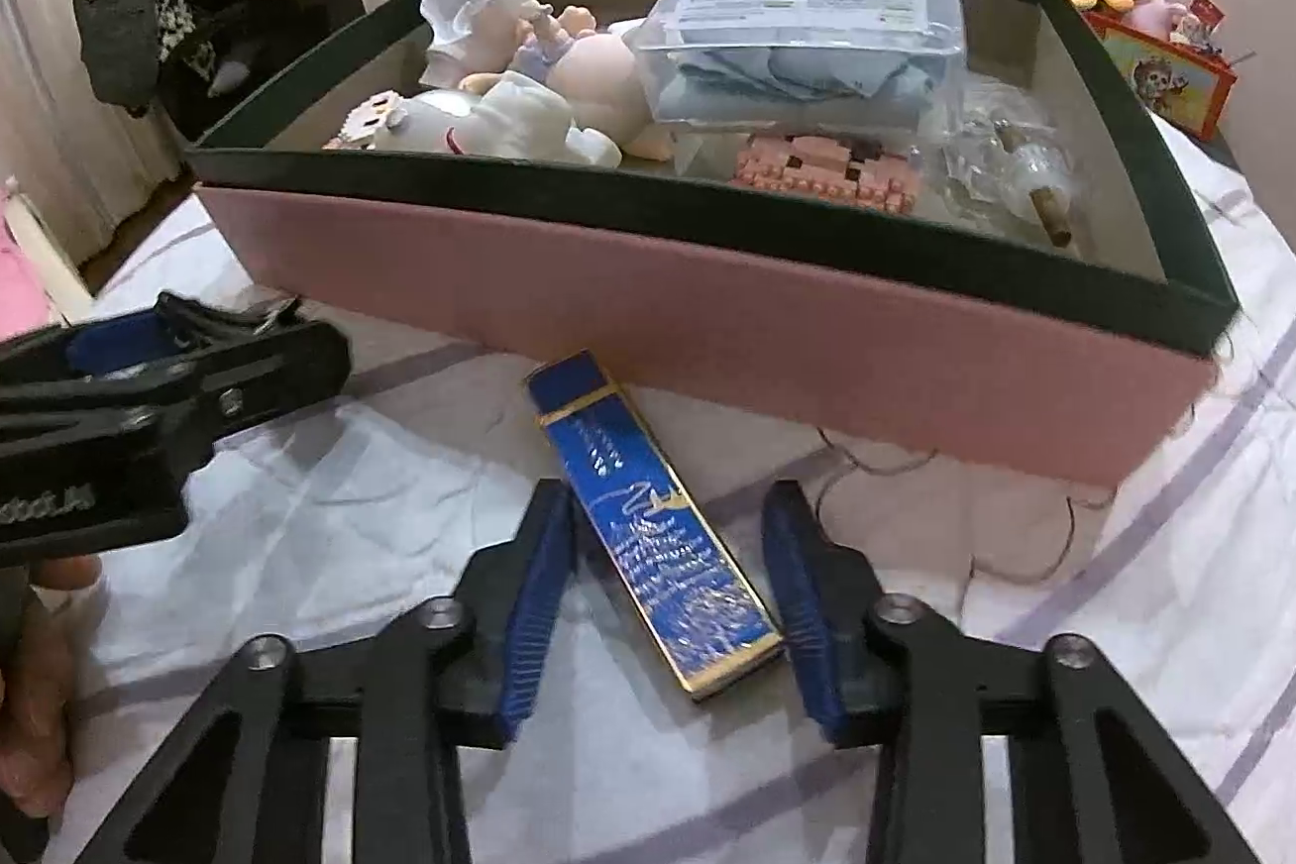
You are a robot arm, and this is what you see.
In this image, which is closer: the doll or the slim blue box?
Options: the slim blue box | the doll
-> the slim blue box
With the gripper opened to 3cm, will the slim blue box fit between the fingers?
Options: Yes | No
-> Yes
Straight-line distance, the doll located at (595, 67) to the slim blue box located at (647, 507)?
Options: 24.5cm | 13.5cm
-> 13.5cm
